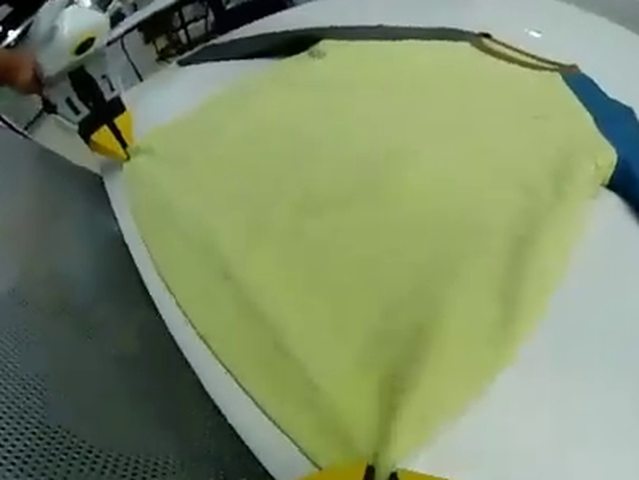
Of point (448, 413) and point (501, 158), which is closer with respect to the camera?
point (448, 413)

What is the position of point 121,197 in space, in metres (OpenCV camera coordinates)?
(-0.180, -0.047, 0.273)

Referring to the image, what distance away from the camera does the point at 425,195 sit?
18.6 centimetres

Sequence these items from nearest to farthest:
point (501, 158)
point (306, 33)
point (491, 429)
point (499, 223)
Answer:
point (491, 429) → point (499, 223) → point (501, 158) → point (306, 33)

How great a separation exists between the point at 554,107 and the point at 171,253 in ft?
1.03

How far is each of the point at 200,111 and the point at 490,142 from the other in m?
0.28

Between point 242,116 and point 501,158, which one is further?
point 242,116

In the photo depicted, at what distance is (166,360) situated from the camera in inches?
6.31

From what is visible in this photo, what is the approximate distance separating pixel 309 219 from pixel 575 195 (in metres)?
0.16

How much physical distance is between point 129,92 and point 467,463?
68.4 cm

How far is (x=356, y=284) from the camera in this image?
0.16 metres

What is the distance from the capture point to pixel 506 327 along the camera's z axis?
0.13 m

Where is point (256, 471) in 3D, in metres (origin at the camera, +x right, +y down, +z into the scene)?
(-0.031, 0.095, 0.119)

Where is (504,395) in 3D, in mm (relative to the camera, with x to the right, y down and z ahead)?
(74, 61, 111)

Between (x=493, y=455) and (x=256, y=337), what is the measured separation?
0.12m

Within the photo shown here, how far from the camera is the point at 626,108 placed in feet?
0.72

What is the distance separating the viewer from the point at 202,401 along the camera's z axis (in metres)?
0.14

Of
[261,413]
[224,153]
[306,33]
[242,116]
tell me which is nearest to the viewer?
[261,413]

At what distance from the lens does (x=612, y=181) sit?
6.54 inches

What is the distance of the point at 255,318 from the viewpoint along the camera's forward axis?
0.16m

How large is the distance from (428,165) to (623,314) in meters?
0.14

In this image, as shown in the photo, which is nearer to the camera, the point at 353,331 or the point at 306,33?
the point at 353,331

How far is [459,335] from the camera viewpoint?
0.13m
